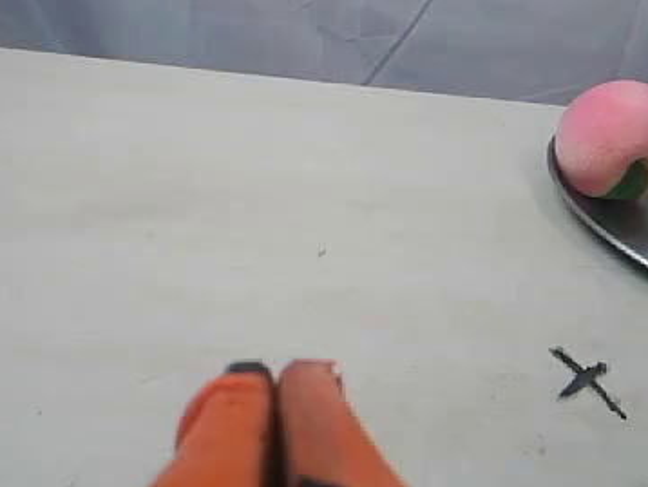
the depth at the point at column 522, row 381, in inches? ~16.9 inches
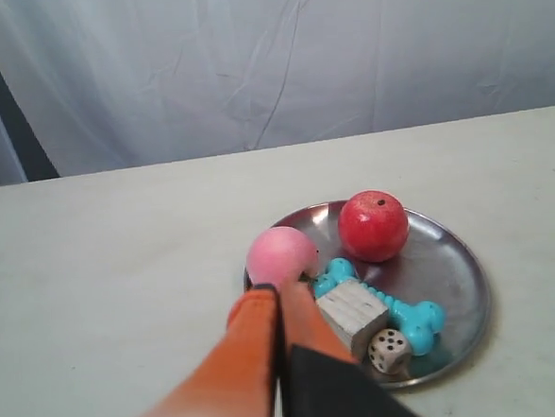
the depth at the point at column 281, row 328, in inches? ~3.9 inches
